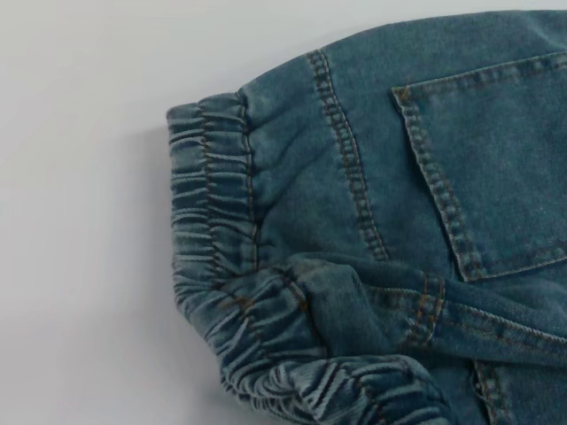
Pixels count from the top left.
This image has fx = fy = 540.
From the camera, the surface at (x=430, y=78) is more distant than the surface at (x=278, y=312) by 7 centimetres.
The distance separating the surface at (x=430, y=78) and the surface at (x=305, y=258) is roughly 14 centimetres.
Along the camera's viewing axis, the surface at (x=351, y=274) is 29 centimetres out.
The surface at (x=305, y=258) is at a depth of 30 centimetres.
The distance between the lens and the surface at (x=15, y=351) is 28 centimetres.
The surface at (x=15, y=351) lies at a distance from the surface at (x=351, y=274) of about 18 centimetres.
